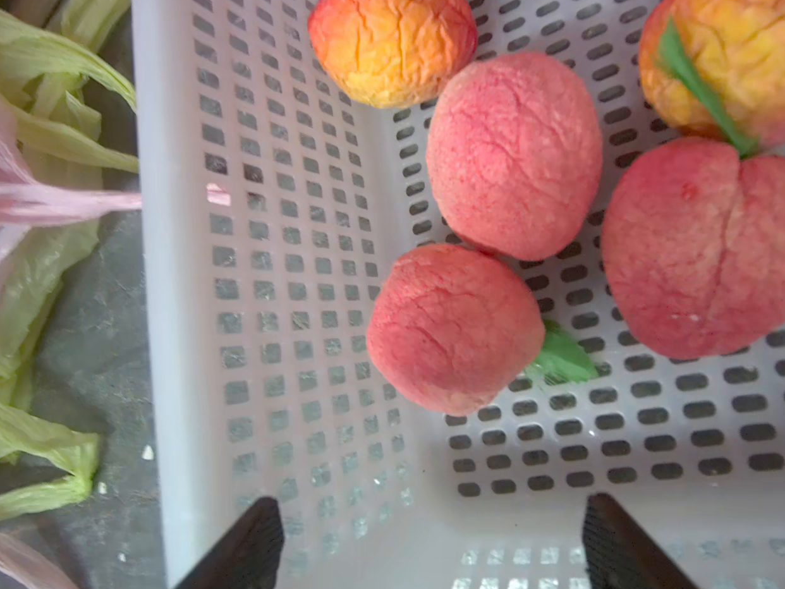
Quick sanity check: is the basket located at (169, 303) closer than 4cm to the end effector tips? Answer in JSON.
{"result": false}
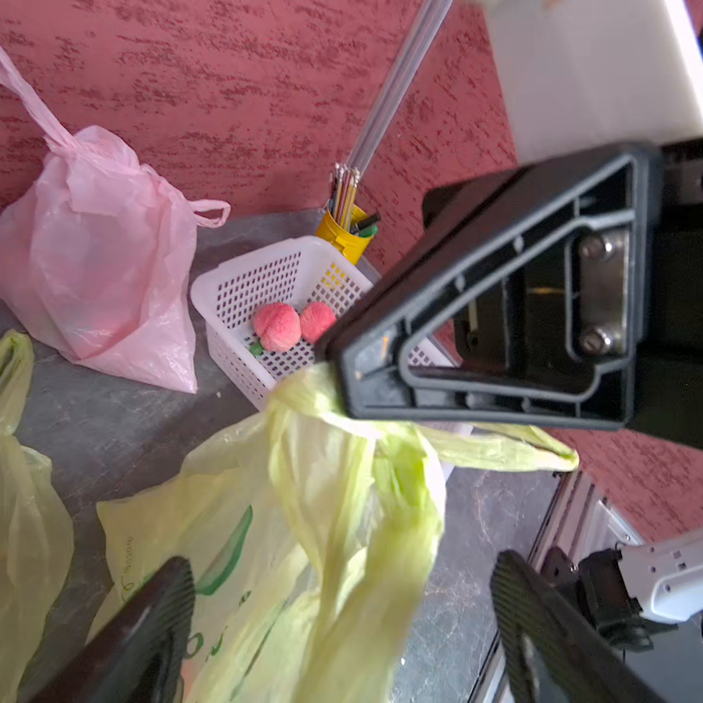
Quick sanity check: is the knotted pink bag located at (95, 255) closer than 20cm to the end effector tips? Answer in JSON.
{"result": false}
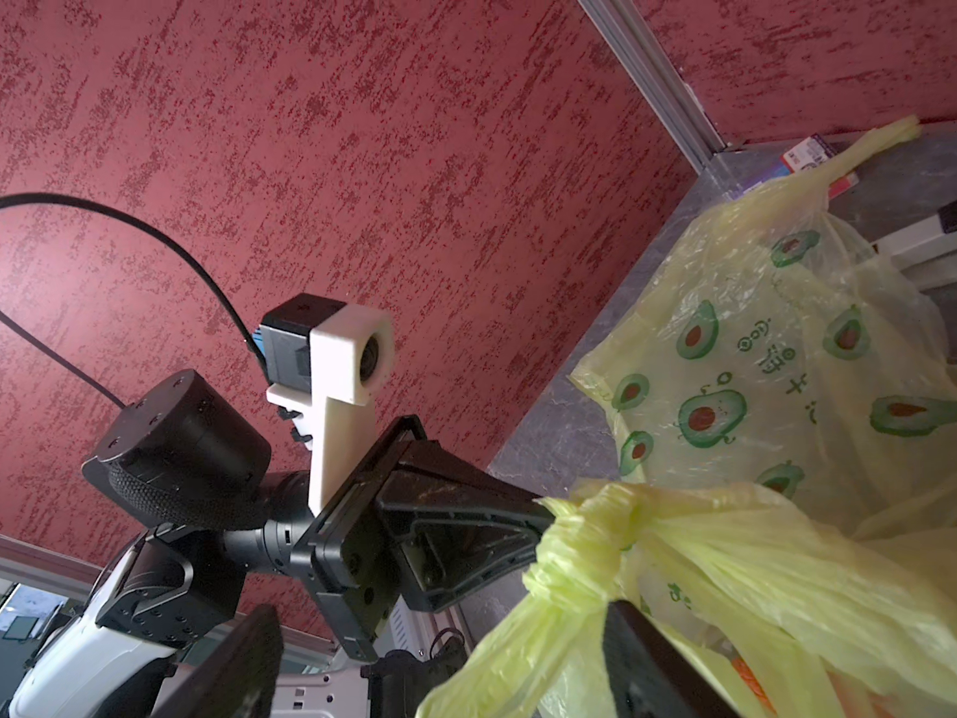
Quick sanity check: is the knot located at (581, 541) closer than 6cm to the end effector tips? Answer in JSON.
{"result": false}
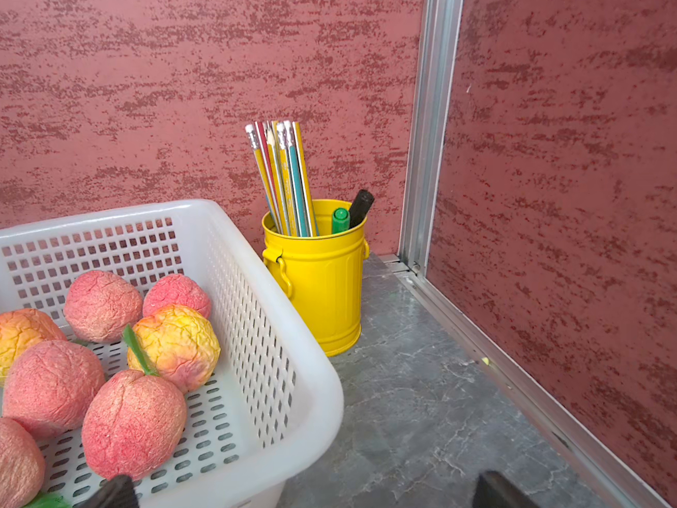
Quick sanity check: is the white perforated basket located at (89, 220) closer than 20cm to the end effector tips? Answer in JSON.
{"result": false}
